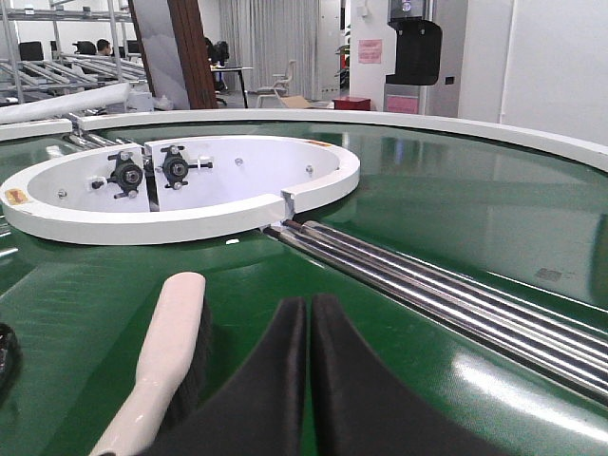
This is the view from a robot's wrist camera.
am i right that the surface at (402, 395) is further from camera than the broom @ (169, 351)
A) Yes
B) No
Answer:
B
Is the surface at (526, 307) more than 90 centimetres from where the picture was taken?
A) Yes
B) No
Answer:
B
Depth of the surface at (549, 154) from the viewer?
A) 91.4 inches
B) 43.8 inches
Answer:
B
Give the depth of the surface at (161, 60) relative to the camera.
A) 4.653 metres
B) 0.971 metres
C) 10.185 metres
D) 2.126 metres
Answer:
D
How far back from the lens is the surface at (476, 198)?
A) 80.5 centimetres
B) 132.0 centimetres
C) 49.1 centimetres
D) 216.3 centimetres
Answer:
A
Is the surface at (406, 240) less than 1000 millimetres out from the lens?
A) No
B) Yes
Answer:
B
